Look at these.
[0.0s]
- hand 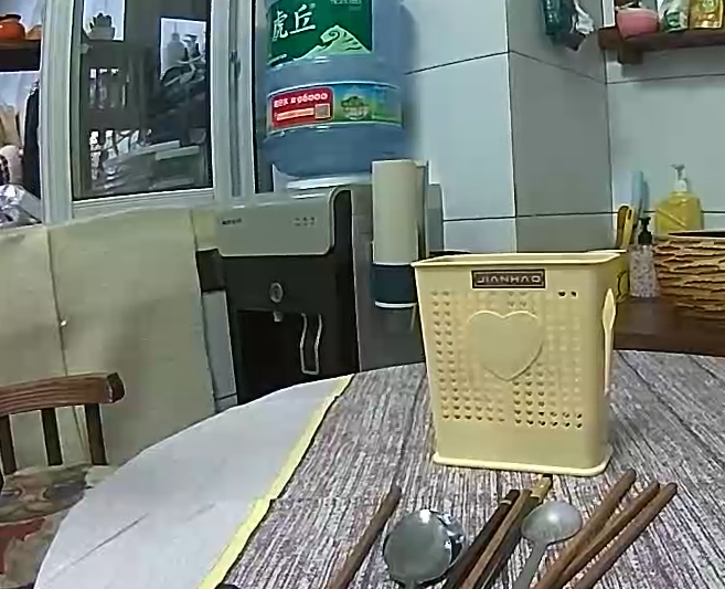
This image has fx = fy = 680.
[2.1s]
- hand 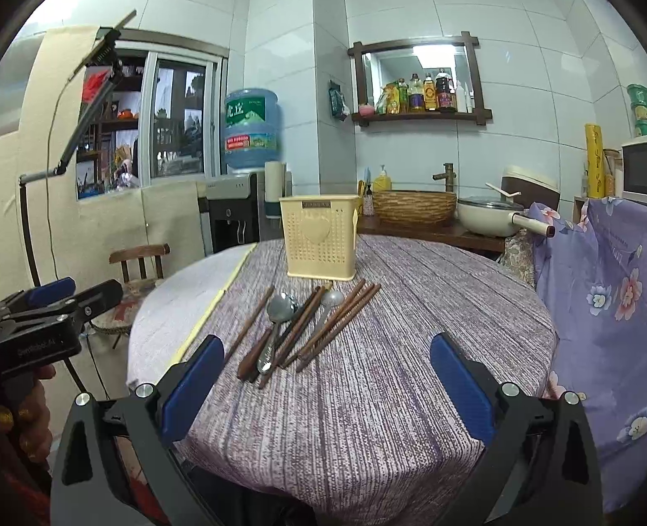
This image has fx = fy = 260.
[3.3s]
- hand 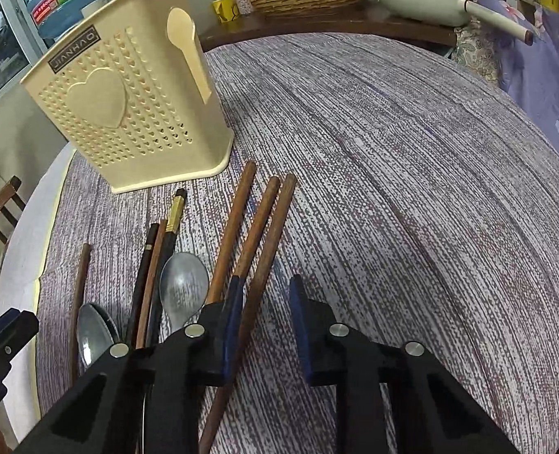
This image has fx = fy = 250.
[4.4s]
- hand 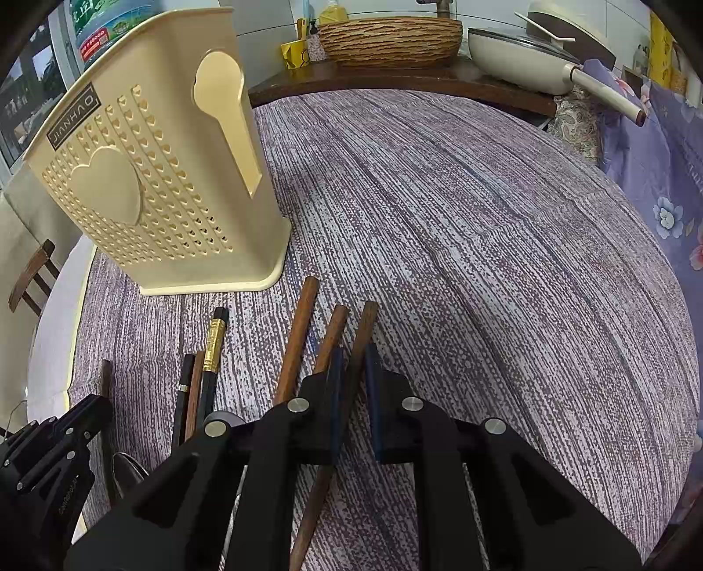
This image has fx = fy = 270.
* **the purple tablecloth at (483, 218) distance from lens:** 17.1 cm
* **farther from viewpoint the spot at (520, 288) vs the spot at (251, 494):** the spot at (520, 288)
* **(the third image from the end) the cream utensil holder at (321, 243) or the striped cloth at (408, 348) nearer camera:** the striped cloth
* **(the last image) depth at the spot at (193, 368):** 13.0 cm
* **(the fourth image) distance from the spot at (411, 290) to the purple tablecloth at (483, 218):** 8.2 cm
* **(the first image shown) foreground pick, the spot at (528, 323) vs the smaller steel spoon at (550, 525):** the smaller steel spoon at (550, 525)
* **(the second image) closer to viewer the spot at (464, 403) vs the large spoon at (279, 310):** the spot at (464, 403)
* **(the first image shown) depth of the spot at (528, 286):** 45.1 cm
